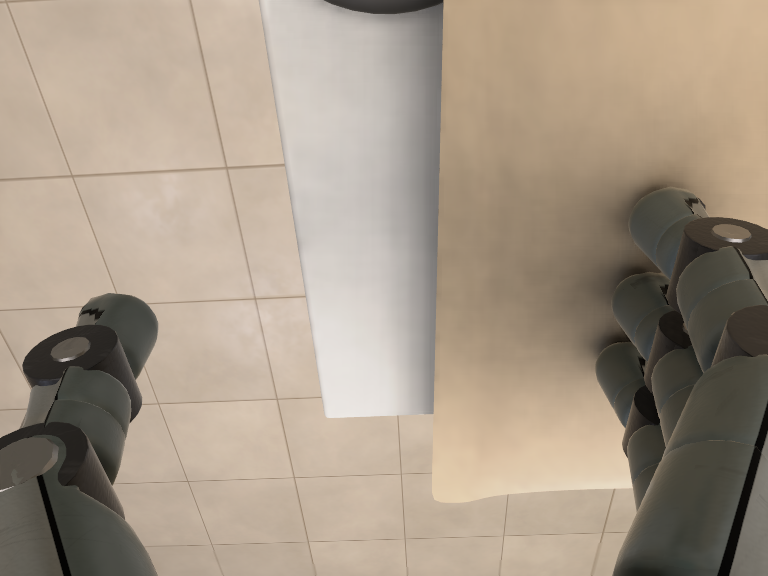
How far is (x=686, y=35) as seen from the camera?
0.096 metres

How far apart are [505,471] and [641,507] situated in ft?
0.400

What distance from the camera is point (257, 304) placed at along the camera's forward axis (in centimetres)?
121.2

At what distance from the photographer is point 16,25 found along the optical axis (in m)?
0.912

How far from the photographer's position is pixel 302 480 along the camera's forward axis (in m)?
1.530

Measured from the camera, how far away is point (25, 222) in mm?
1106

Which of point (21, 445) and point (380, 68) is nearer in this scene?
point (21, 445)

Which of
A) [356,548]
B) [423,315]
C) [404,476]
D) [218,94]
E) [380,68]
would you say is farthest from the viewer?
[356,548]

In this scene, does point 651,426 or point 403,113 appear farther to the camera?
point 403,113

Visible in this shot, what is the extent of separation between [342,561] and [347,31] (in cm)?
187.0

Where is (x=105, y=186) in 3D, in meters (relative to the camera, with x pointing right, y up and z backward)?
(-0.542, 0.198, -1.064)

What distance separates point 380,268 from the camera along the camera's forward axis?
156 mm

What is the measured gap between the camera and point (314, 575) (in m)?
1.784

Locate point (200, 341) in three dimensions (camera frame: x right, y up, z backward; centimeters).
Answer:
(-42.6, -12.4, -126.8)

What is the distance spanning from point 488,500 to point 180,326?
985 mm

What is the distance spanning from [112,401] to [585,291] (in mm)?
101

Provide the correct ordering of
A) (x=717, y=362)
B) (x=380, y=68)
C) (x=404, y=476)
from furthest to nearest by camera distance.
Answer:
(x=404, y=476), (x=380, y=68), (x=717, y=362)

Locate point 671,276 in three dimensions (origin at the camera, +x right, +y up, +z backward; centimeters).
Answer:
(5.0, 0.2, -9.5)

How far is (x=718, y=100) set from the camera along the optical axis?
0.101 metres

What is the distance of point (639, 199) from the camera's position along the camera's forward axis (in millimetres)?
113

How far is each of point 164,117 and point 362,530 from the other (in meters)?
1.280

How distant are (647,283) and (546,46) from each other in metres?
0.052

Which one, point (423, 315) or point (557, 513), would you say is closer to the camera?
point (423, 315)
